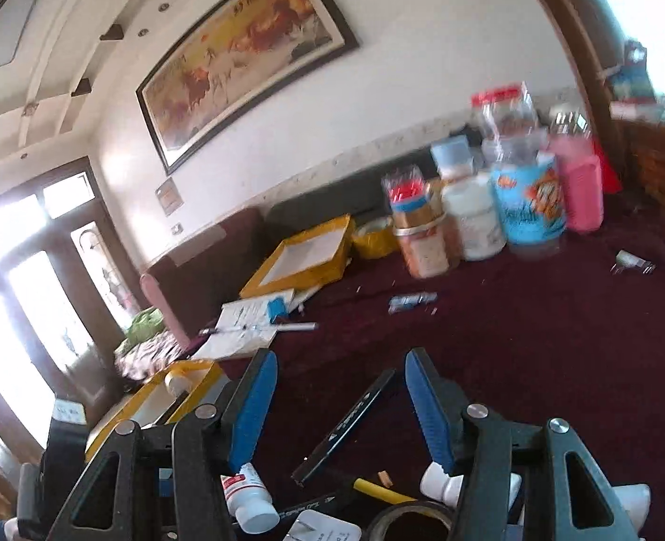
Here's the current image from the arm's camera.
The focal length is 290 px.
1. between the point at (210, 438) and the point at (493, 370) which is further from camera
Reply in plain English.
the point at (493, 370)
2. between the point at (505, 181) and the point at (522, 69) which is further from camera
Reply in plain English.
the point at (522, 69)
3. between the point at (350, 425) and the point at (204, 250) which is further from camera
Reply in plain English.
the point at (204, 250)
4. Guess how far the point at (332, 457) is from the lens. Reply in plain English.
Estimated at 213 millimetres.
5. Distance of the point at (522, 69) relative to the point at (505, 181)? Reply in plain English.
My estimate is 1495 millimetres.
